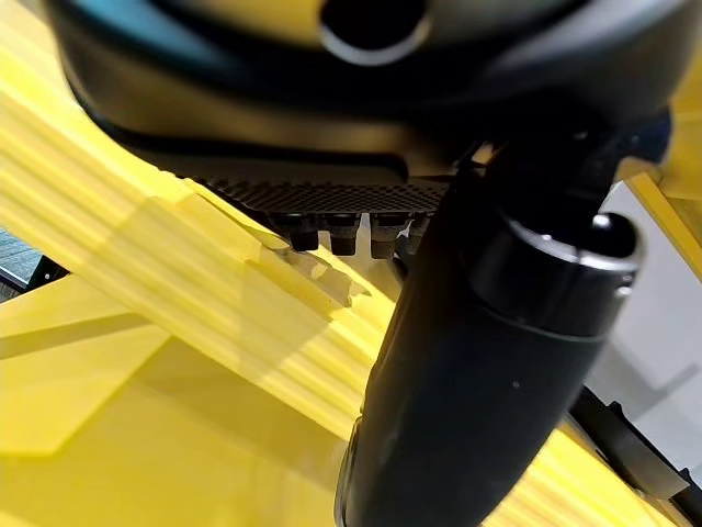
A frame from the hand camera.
Could you check which is nearer to the camera, the spot at pixel (533,360) or the spot at pixel (256,203)? -> the spot at pixel (533,360)
For the spot at pixel (404,437) and the spot at pixel (231,135), which is farther from the camera? -> the spot at pixel (404,437)
What distance is the spot at pixel (338,200) from the camera at? Roughly is fine. -> 9 cm
Find the depth of the spot at pixel (376,461). Roughly is fine. -> 9 cm
